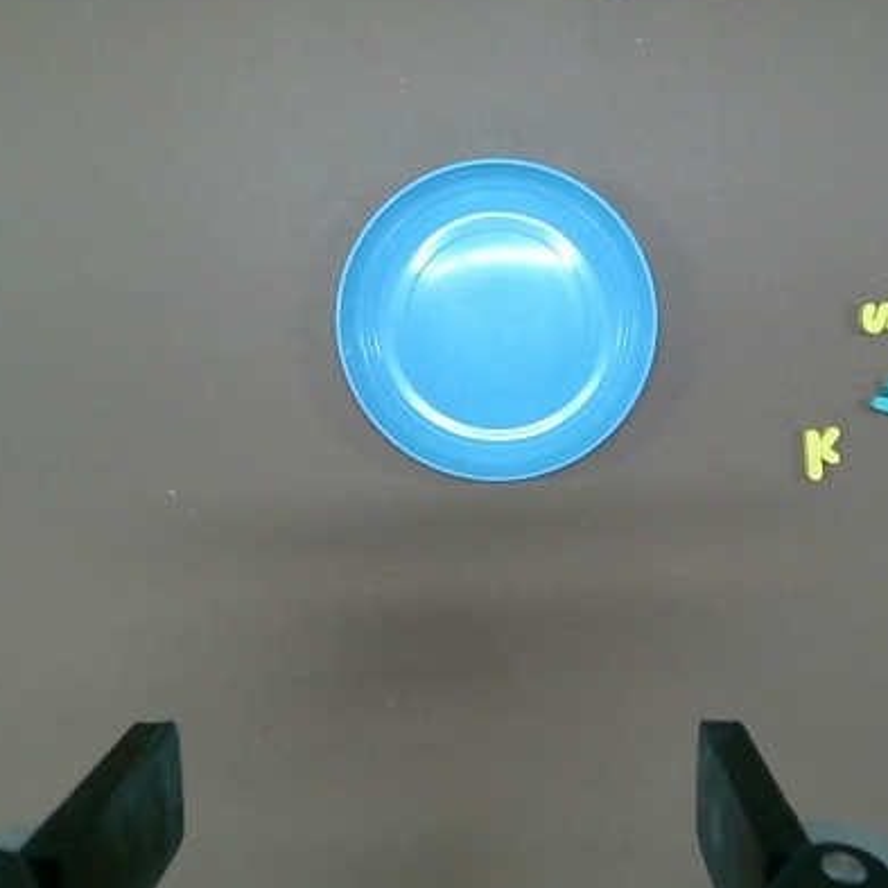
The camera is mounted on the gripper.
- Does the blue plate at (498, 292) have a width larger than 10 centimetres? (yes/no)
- Yes.
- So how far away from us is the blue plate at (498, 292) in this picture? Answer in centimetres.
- Depth: 55.5 centimetres.
